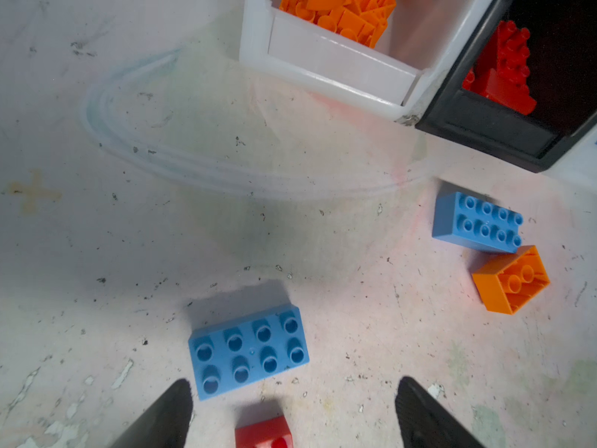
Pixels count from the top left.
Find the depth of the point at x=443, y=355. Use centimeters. approx. 19.2 cm
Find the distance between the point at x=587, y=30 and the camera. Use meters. approx. 0.193 m
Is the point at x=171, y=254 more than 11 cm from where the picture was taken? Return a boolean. true
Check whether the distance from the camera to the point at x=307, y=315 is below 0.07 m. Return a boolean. false
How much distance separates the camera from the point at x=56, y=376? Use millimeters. approx. 124 mm
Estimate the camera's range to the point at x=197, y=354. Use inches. approx. 5.0 in
